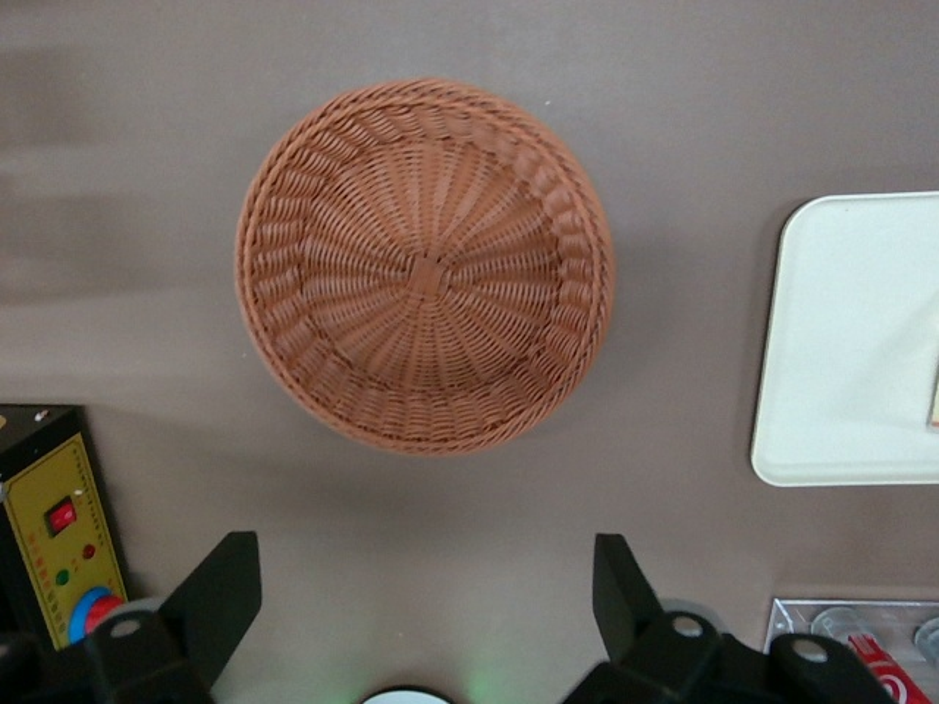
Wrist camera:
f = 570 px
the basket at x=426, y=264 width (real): 28.6 centimetres
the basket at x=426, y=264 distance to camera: 47.4 centimetres
